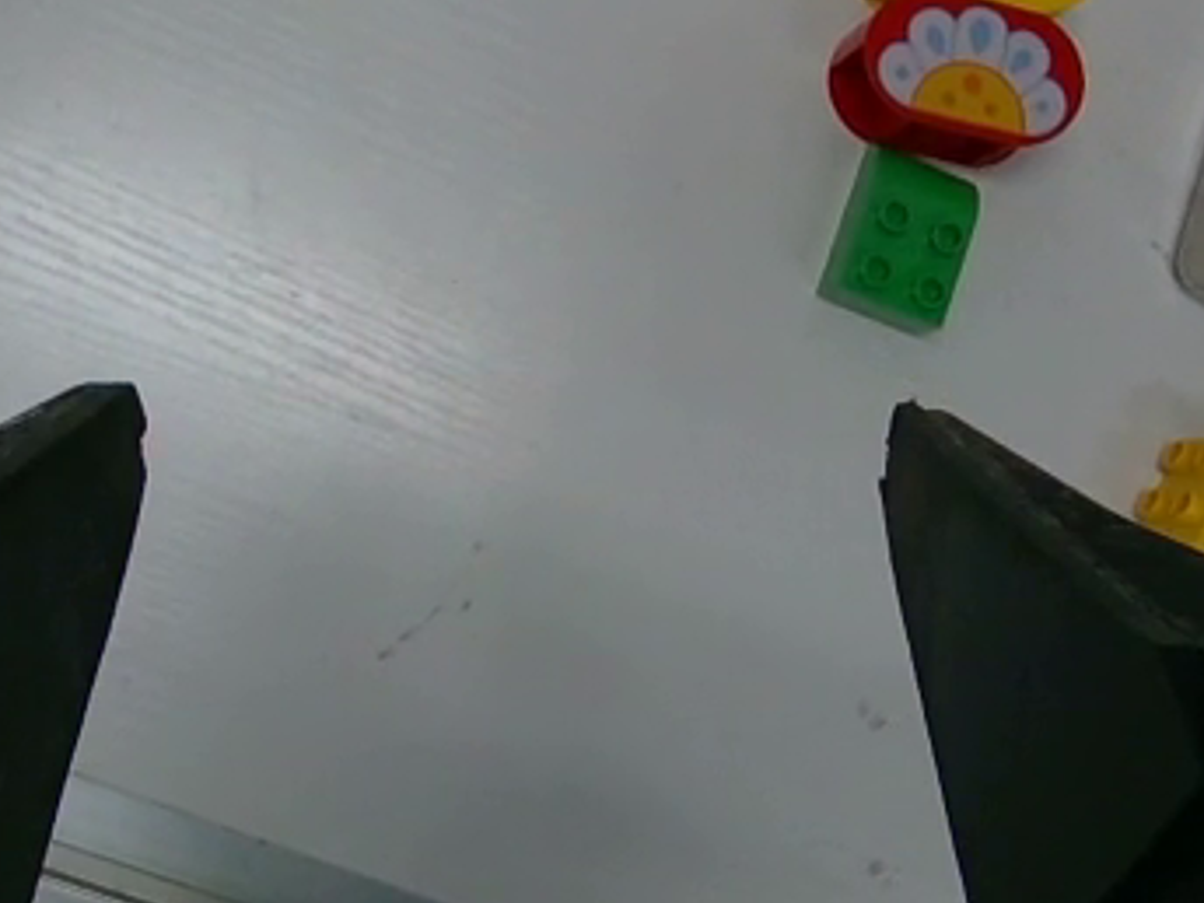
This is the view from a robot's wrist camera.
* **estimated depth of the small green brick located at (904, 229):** 37.2 cm
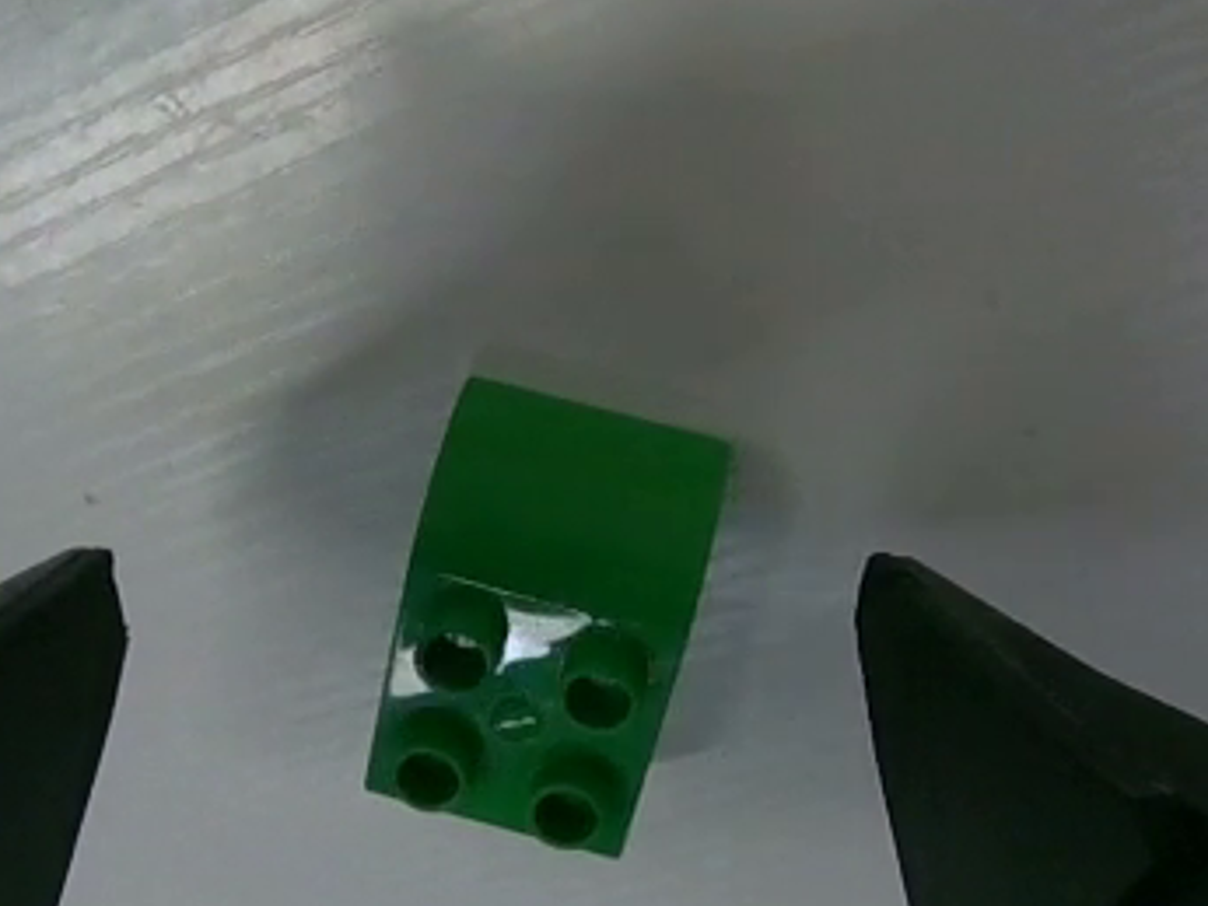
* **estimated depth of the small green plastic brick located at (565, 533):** 15.1 cm
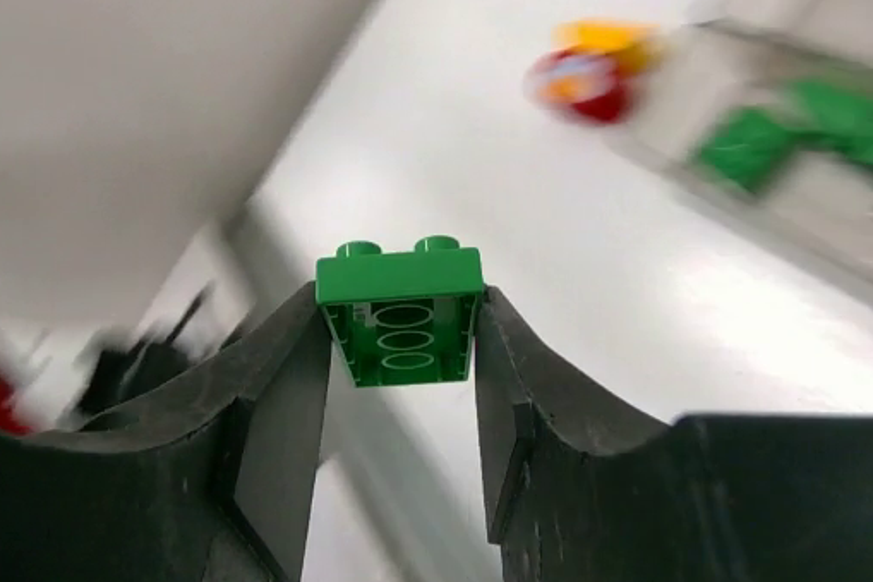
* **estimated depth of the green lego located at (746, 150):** 35.1 cm
